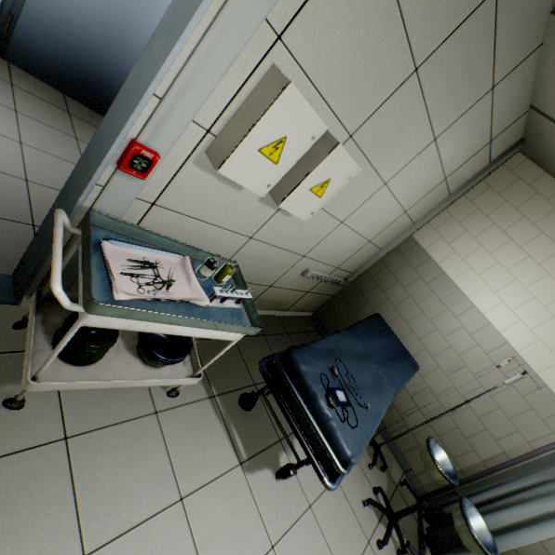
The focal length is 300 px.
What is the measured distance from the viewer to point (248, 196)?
1.90m

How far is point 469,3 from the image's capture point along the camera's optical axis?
151cm

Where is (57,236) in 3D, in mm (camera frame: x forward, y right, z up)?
(1125, -821, 155)

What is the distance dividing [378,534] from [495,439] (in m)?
1.65

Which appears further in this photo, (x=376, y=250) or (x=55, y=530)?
(x=376, y=250)

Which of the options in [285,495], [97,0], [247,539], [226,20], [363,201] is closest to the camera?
[226,20]

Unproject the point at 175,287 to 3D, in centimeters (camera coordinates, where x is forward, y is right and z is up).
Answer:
(149, -50, -5)

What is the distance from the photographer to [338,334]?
2.67 metres

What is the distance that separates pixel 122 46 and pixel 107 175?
3.15 metres

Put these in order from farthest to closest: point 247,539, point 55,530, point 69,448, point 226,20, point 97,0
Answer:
point 97,0
point 247,539
point 69,448
point 55,530
point 226,20

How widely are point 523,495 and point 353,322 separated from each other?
233 centimetres

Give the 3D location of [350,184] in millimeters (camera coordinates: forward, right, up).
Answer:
(2322, 576, 728)

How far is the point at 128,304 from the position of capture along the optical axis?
1.24m

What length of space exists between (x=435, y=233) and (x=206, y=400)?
3311 millimetres

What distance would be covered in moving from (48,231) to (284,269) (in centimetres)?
189

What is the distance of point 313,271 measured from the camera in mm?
3265

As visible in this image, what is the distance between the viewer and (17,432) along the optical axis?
1.39 metres

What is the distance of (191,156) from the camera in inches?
58.5

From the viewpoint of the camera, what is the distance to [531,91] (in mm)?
2463

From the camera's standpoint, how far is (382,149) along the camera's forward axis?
2150mm

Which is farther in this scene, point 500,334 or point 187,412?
point 500,334

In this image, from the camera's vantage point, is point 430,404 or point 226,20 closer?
point 226,20

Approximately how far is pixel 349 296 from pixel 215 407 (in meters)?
2.63
